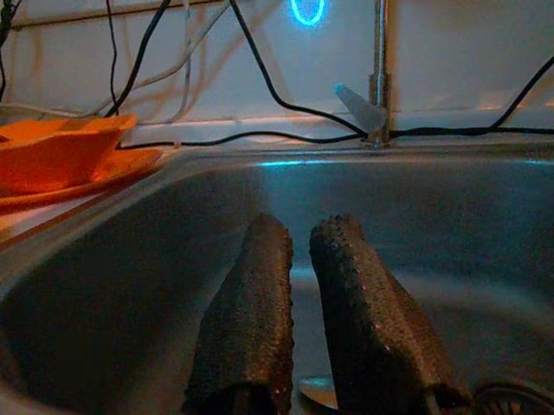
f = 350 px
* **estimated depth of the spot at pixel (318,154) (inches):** 18
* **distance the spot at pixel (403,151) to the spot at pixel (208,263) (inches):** 11
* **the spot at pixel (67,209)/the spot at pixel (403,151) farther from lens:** spot at pixel (403,151)
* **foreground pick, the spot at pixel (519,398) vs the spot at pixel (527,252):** spot at pixel (519,398)
